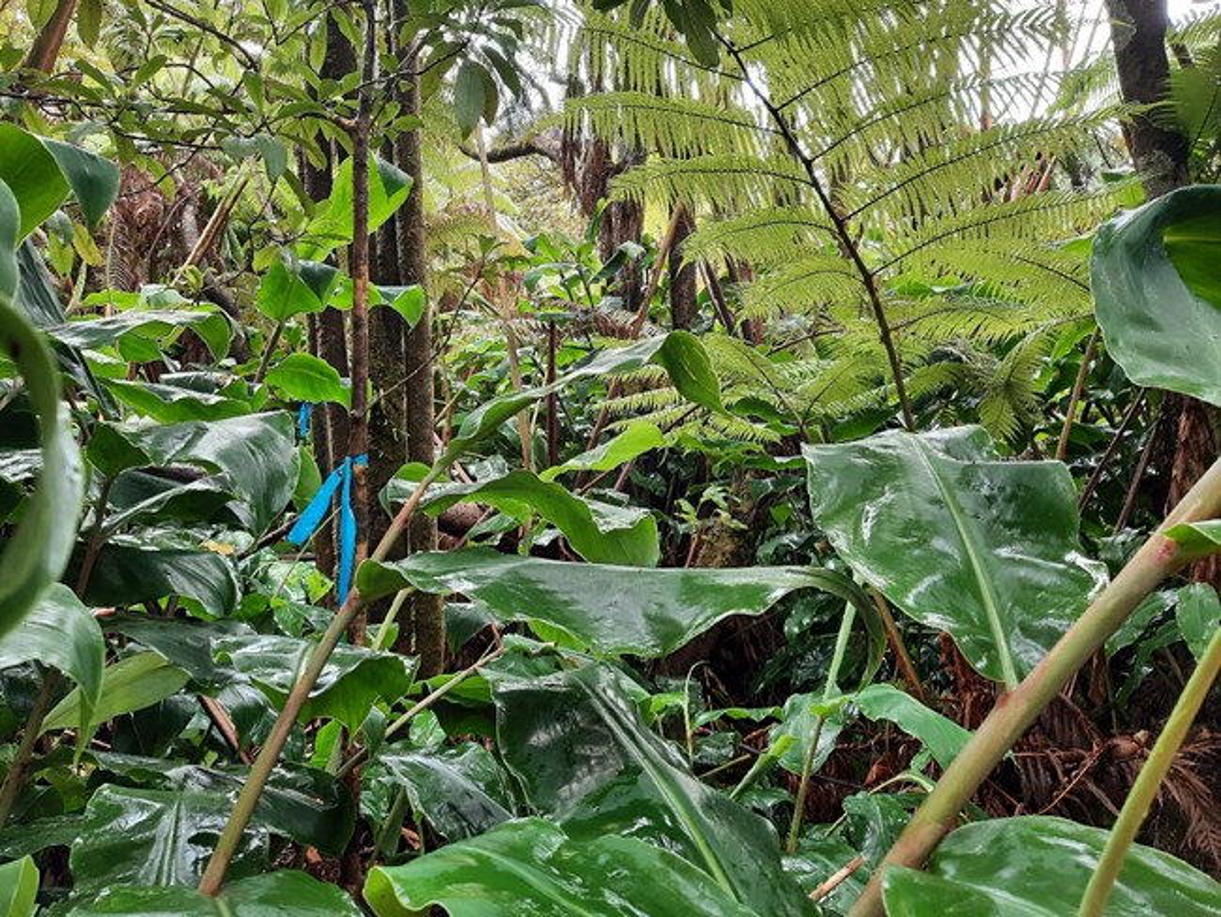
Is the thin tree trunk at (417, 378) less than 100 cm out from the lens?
No.
